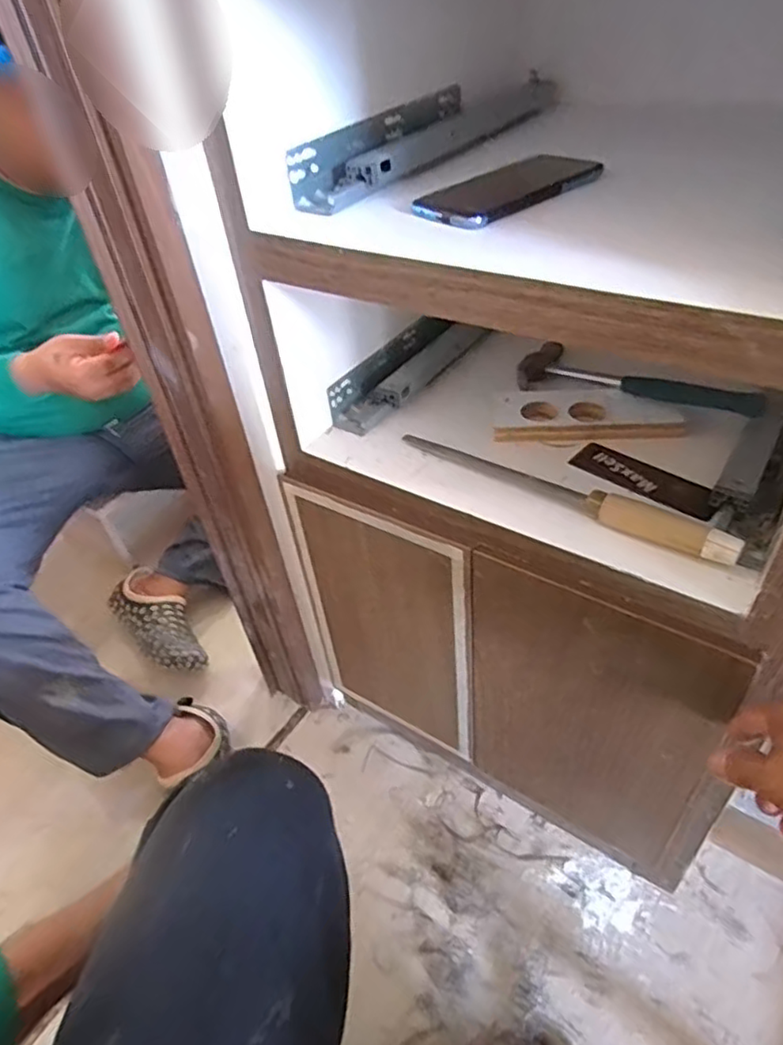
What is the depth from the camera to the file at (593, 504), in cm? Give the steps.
Edges: (403, 440), (741, 555)
Real span parallel to the image plane ≈ 31.3 cm
Span in the image = sqrt((741 - 403)^2 + (555 - 440)^2) = 357 px
Focal length ≈ 630 px
Depth = focal length * real span / span in the image = 630 * 31.3 / 357 = 55.2 cm
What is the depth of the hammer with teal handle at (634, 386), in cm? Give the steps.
Edges: (518, 364), (764, 395)
Real span parallel to the image plane ≈ 25.0 cm
Span in the image = sqrt((764 - 518)^2 + (395 - 364)^2) = 248 px
Depth = focal length * real span / span in the image = 630 * 25.0 / 248 = 63.5 cm
